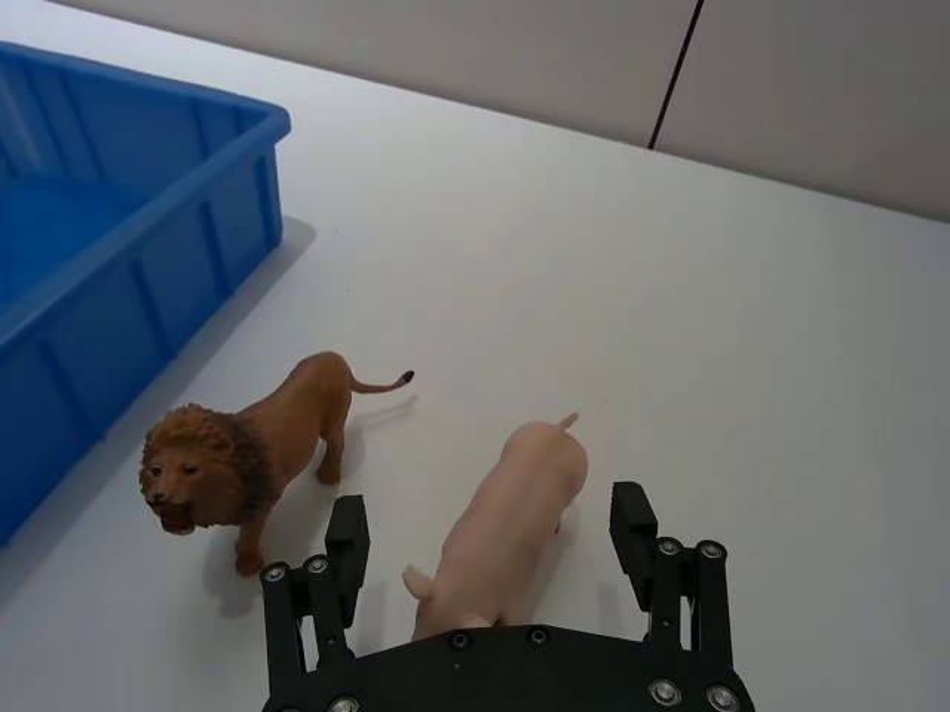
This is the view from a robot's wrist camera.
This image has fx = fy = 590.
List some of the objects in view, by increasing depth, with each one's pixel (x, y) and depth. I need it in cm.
1. brown lion figurine: [201, 466]; 15.0 cm
2. pink pig figurine: [489, 561]; 16.8 cm
3. blue plastic bin: [132, 205]; 33.6 cm

